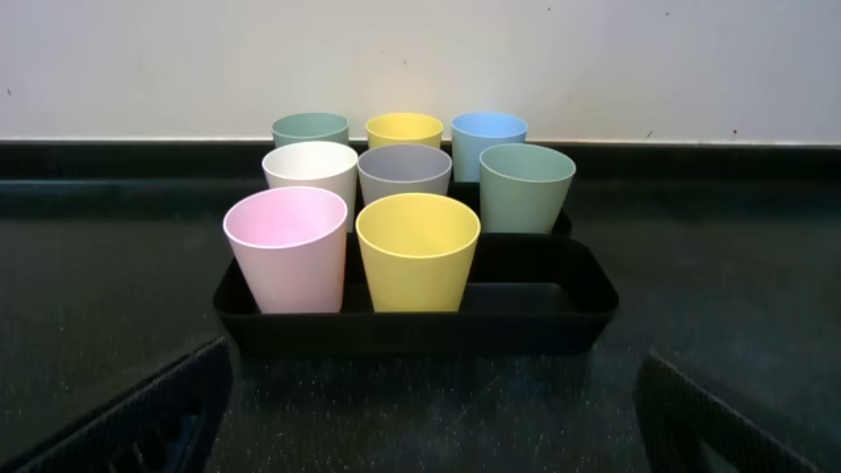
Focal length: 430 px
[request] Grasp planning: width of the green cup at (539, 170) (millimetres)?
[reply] That'd be about 66 millimetres.
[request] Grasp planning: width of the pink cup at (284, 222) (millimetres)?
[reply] That'd be about 65 millimetres.
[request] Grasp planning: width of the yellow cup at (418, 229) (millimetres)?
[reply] That'd be about 66 millimetres.
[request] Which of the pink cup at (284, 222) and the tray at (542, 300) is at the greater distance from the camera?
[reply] Probably the tray.
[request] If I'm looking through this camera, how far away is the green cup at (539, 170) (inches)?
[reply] It's roughly 14 inches from the lens.
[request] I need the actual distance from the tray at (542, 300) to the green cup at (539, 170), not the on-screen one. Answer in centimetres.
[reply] 11 centimetres or so.
